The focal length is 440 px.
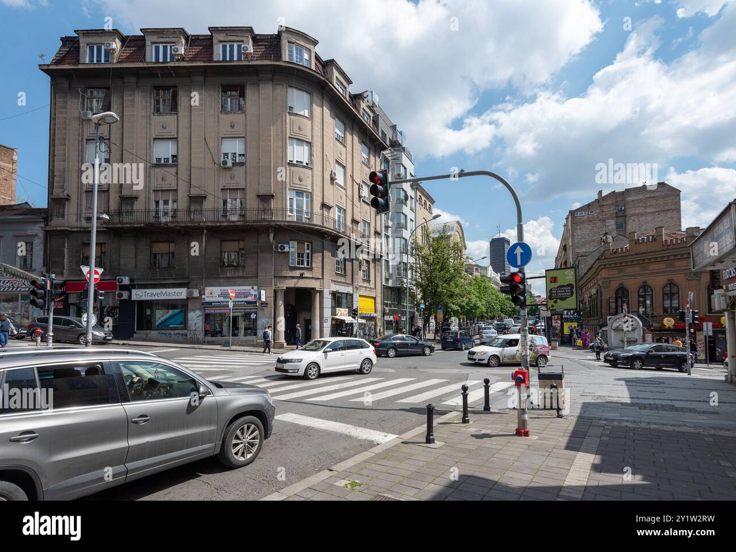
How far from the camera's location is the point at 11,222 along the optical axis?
33.8 metres

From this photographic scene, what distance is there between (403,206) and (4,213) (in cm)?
3778

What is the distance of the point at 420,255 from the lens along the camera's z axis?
45180mm

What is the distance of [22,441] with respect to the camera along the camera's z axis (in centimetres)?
376

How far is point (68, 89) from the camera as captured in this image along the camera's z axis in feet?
105

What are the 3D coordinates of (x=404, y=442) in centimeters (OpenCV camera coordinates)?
(59, 272, 721)

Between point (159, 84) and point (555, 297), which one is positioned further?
point (555, 297)

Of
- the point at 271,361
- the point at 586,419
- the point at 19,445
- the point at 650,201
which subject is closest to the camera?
the point at 19,445

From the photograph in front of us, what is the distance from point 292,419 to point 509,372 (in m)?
12.2

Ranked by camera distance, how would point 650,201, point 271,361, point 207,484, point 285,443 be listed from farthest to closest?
point 650,201 > point 271,361 > point 285,443 > point 207,484

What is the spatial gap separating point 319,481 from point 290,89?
3158cm

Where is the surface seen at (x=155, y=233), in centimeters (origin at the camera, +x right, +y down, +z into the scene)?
(-1505, -298, 3118)

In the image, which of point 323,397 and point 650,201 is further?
point 650,201

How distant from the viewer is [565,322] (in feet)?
160

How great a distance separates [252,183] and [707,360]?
31.1m

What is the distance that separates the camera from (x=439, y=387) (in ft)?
45.6

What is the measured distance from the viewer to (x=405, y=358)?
985 inches

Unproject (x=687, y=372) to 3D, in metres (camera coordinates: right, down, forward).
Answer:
(14.84, 4.50, 20.43)

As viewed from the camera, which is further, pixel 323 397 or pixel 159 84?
pixel 159 84

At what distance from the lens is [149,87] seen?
31693 millimetres

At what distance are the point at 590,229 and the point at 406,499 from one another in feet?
226

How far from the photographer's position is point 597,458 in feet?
20.5
